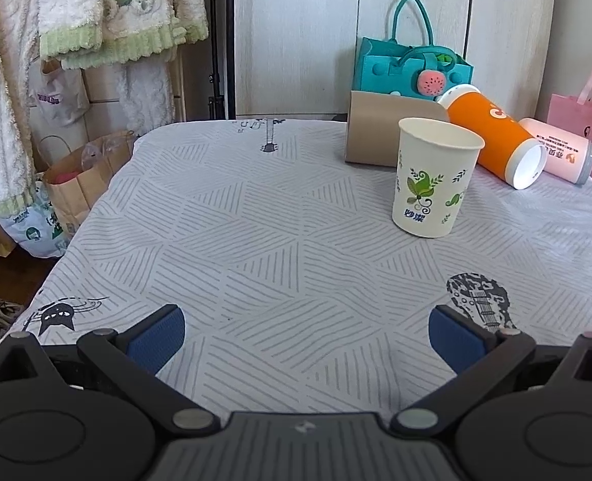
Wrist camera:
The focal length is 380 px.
Measured from the camera, the surface at (422, 145) is 25 centimeters away.
Measured from the camera, the surface at (226, 309) is 22 centimeters away.
Measured from the camera, the surface at (289, 301) is 23 centimeters away.
Measured from the camera, the surface at (267, 326) is 21 centimeters away.
Measured from the camera, the surface at (374, 99) is 36 centimeters away.
Measured from the camera, the surface at (79, 221) is 90 centimeters away.
The surface at (170, 120) has a depth from the camera of 106 centimeters.
In the real scene, the surface at (422, 145) and the surface at (79, 221) are separated by 94 centimeters, point to point.
